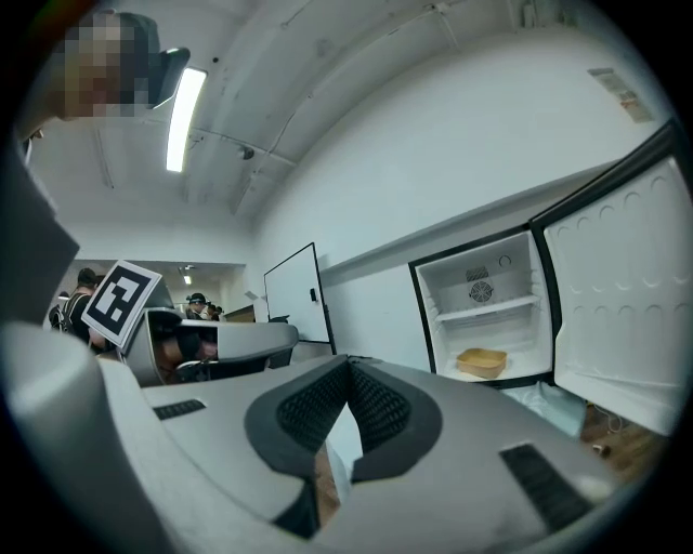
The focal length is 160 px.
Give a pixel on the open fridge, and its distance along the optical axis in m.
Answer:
[476, 285], 0.560 m

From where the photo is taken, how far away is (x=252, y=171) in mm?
1988

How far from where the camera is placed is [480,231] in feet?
2.71

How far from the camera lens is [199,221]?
7.514 feet

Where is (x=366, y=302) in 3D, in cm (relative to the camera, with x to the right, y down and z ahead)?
(17.2, 23.9, 142.7)

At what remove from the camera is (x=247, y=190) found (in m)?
2.28

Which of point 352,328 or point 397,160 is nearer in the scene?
point 397,160

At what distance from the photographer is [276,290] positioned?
195.9cm

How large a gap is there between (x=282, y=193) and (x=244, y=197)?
83.1cm

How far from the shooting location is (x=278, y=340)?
136 millimetres

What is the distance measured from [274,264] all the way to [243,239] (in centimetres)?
119.8

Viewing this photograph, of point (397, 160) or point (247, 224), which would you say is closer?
point (397, 160)

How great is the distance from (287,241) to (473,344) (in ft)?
7.05

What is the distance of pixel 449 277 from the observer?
0.64 metres

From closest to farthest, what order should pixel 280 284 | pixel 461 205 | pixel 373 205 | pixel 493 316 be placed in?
pixel 493 316 → pixel 461 205 → pixel 373 205 → pixel 280 284

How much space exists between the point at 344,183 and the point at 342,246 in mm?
599

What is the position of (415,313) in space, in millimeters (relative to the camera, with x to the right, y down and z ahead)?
(499, 277, 1130)

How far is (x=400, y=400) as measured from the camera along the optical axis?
60 millimetres
